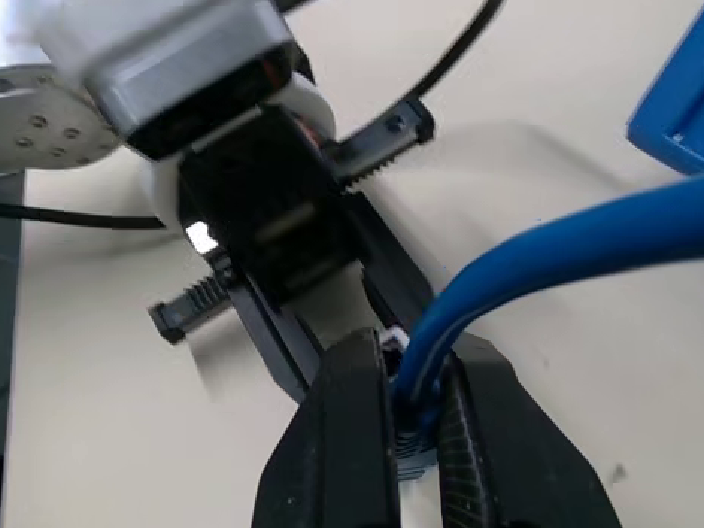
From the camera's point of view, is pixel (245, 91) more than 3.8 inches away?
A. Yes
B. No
A. Yes
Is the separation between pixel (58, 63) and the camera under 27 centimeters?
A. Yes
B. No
A. Yes
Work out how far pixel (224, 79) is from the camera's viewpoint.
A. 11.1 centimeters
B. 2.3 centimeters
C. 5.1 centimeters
A. 11.1 centimeters
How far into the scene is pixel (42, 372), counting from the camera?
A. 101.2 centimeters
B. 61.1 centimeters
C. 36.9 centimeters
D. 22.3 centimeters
D. 22.3 centimeters
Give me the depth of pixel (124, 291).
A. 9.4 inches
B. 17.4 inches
A. 9.4 inches
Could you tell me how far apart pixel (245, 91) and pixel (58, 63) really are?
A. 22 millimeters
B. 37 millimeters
B. 37 millimeters
